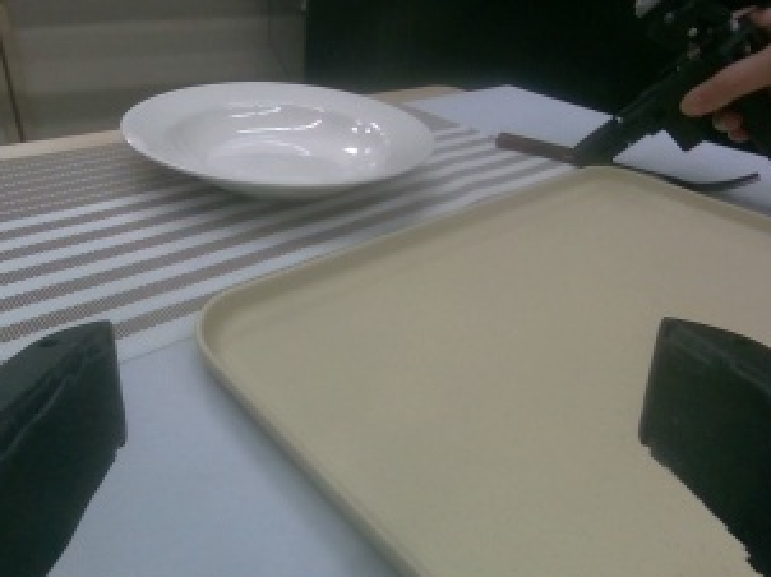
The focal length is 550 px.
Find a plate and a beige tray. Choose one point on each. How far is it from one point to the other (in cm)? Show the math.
Plate: at (284, 141), depth: about 43.5 cm
Beige tray: at (435, 358), depth: about 23.7 cm
Offset in the image plane: about 17.0 cm
Depth offset = 43.5 - 23.7 = 19.8 cm
Distance = sqrt(offset in the image plane^2 + depth offset^2) = sqrt(17.0^2 + 19.8^2) = 26.1 cm
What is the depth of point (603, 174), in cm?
42.5
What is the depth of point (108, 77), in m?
1.44
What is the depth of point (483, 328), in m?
0.26
